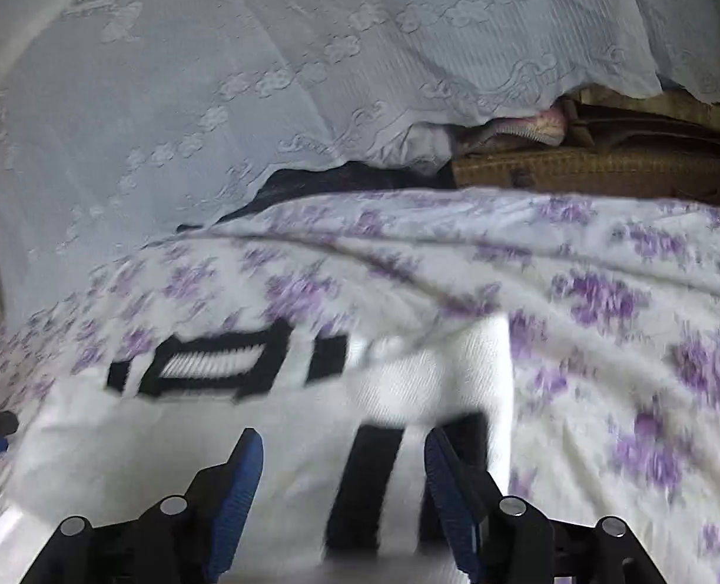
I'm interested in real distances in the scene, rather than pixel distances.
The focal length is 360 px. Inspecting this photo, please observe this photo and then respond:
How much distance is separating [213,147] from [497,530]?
1.949ft

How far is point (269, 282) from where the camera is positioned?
12.74 inches

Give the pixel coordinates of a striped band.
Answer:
(225, 364)

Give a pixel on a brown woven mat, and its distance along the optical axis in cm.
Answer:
[608, 167], 35.9 cm

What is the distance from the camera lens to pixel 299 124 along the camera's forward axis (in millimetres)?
480

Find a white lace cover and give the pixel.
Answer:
[284, 90]

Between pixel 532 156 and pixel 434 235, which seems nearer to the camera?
pixel 434 235

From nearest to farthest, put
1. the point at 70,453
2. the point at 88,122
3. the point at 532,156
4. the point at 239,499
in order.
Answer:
1. the point at 239,499
2. the point at 70,453
3. the point at 532,156
4. the point at 88,122

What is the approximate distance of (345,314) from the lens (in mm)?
258

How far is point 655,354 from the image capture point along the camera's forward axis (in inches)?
5.66

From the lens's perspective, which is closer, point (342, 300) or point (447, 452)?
point (447, 452)

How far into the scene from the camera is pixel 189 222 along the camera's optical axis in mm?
598

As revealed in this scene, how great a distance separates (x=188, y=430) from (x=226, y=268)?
0.698 ft

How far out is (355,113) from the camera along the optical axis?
44.8cm

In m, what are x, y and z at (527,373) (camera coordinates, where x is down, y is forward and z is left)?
(0.040, 0.171, -0.088)

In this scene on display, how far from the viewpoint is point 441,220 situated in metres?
0.266

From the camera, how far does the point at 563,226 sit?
21.9 cm

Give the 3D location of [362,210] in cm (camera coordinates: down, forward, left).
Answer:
(-7.5, 32.4, -0.2)

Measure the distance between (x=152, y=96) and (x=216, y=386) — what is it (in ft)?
1.694

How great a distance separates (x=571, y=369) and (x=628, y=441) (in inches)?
2.05
